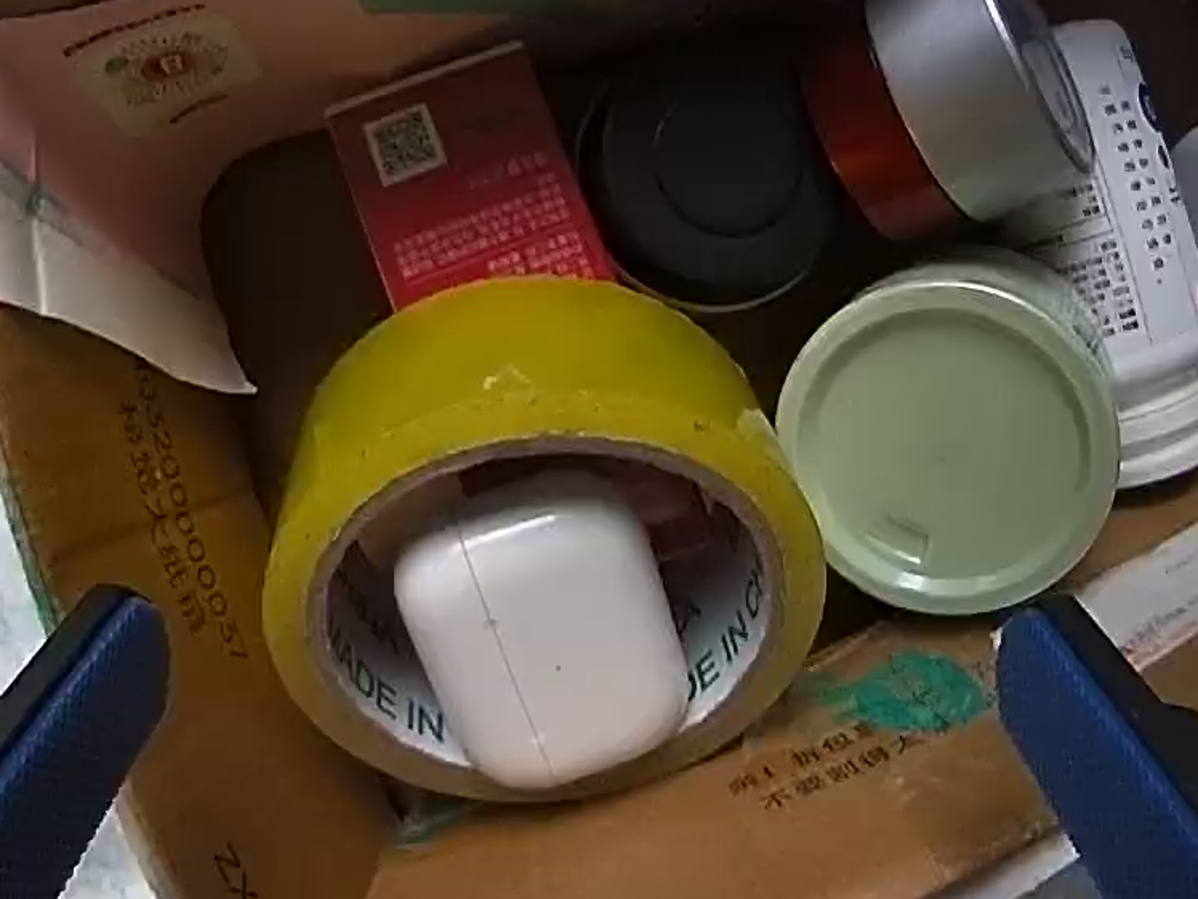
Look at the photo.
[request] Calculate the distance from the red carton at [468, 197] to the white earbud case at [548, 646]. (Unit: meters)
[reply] 0.082 m.
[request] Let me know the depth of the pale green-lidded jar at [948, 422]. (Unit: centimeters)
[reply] 17.7 cm.
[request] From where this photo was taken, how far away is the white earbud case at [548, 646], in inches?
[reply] 6.2 in.
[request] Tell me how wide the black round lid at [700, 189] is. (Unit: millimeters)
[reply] 45 mm.
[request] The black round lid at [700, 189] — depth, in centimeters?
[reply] 18.5 cm.
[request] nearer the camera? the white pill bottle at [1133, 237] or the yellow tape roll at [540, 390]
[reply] The yellow tape roll.
